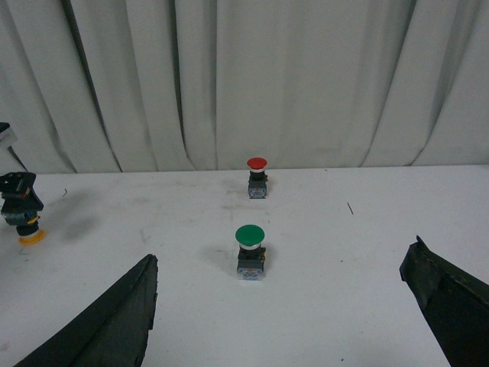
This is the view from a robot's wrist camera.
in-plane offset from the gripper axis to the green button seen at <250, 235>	left 0.2 cm; down 18.2 cm
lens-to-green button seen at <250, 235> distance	39.6 cm
